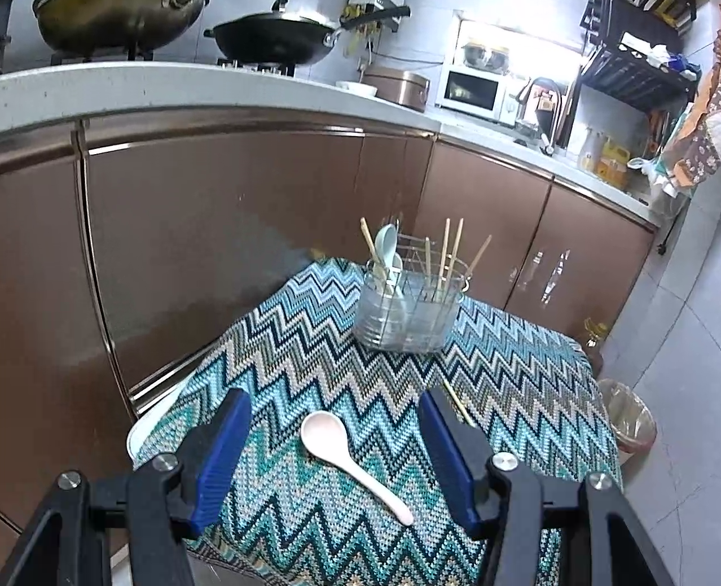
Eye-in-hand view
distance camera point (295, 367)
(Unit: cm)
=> Close to 42.8 cm.
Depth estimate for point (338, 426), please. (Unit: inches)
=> 13.4 in from the camera.
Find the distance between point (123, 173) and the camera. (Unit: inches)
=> It's about 10.1 in away.
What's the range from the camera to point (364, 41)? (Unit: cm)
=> It's roughly 143.0 cm from the lens.
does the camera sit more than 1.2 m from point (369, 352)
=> no
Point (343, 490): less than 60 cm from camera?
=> yes
